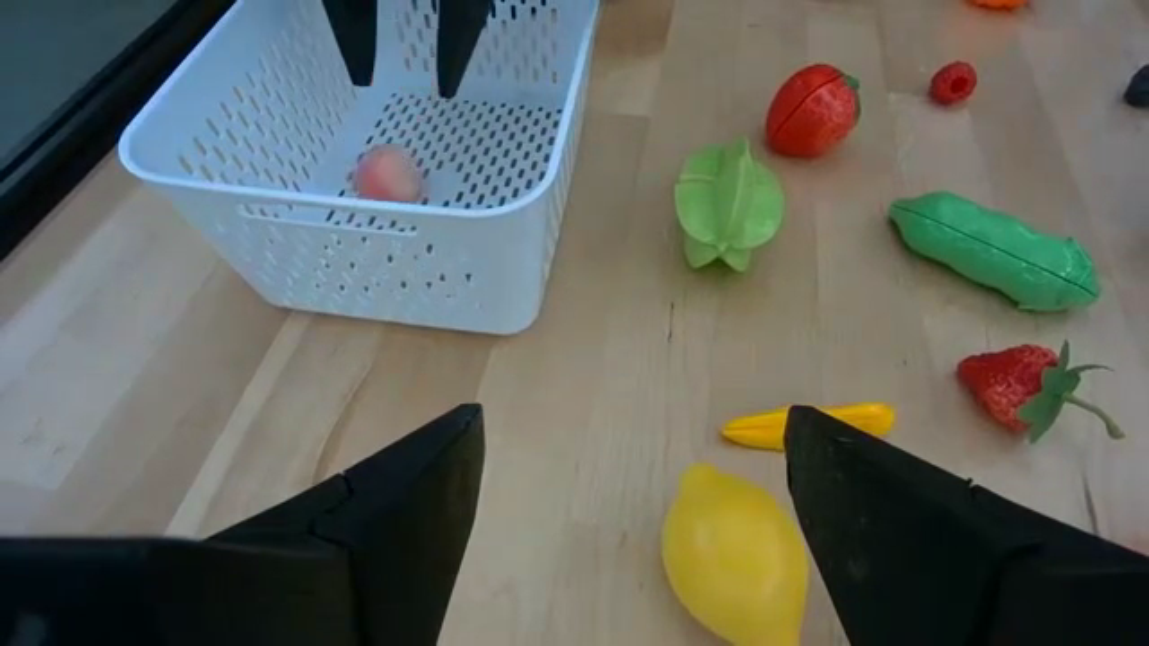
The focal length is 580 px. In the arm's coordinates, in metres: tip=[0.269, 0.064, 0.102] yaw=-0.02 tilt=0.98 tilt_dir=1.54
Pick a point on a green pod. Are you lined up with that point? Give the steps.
Green pod: at (991, 250)
Spot straight below the gripper: (605, 573)
Offset right in the image: about 0.173 m
Offset up in the image: about 0.130 m
Image right, in the arm's axes = (cos(yaw), sin(yaw)) = (cos(-0.02), sin(-0.02)) = (1.000, -0.020)
Image up, in the arm's axes = (-sin(yaw), cos(yaw)) = (0.020, 1.000)
Move = offset right * image right + offset up * image up = 0.173 * (1.000, -0.020) + 0.130 * (0.020, 1.000) = (0.176, 0.127) m
New position = tip + move = (0.269, 0.064) + (0.176, 0.127) = (0.445, 0.191) m
Distance to move = sqrt(0.176^2 + 0.127^2) = 0.217 m
Lined up (within 0.02 m)? 0.217 >= 0.02, so no
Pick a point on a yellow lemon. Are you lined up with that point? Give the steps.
Yellow lemon: at (735, 557)
Spot straight below the gripper: (605, 573)
Offset right in the image: about 0.036 m
Offset up in the image: about -0.003 m
Image right, in the arm's axes = (cos(yaw), sin(yaw)) = (cos(-0.02), sin(-0.02)) = (1.000, -0.020)
Image up, in the arm's axes = (-sin(yaw), cos(yaw)) = (0.020, 1.000)
Move = offset right * image right + offset up * image up = 0.036 * (1.000, -0.020) + (-0.003) * (0.020, 1.000) = (0.036, -0.004) m
New position = tip + move = (0.269, 0.064) + (0.036, -0.004) = (0.305, 0.060) m
Distance to move = sqrt(0.036^2 + (-0.004)^2) = 0.036 m
Lined up (within 0.02 m)? 0.036 >= 0.02, so no
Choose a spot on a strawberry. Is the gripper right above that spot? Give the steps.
Strawberry: at (1015, 388)
Spot straight below the gripper: (605, 573)
Offset right in the image: about 0.158 m
Offset up in the image: about 0.063 m
Image right, in the arm's axes = (cos(yaw), sin(yaw)) = (cos(-0.02), sin(-0.02)) = (1.000, -0.020)
Image up, in the arm's axes = (-sin(yaw), cos(yaw)) = (0.020, 1.000)
Move = offset right * image right + offset up * image up = 0.158 * (1.000, -0.020) + 0.063 * (0.020, 1.000) = (0.159, 0.060) m
New position = tip + move = (0.269, 0.064) + (0.159, 0.060) = (0.428, 0.124) m
Distance to move = sqrt(0.159^2 + 0.060^2) = 0.170 m
Lined up (within 0.02 m)? 0.170 >= 0.02, so no
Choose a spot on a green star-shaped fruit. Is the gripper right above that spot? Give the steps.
Green star-shaped fruit: at (729, 205)
Spot straight below the gripper: (605, 573)
Offset right in the image: about 0.054 m
Offset up in the image: about 0.140 m
Image right, in the arm's axes = (cos(yaw), sin(yaw)) = (cos(-0.02), sin(-0.02)) = (1.000, -0.020)
Image up, in the arm's axes = (-sin(yaw), cos(yaw)) = (0.020, 1.000)
Move = offset right * image right + offset up * image up = 0.054 * (1.000, -0.020) + 0.140 * (0.020, 1.000) = (0.057, 0.139) m
New position = tip + move = (0.269, 0.064) + (0.057, 0.139) = (0.326, 0.203) m
Distance to move = sqrt(0.057^2 + 0.139^2) = 0.150 m
Lined up (within 0.02 m)? 0.150 >= 0.02, so no
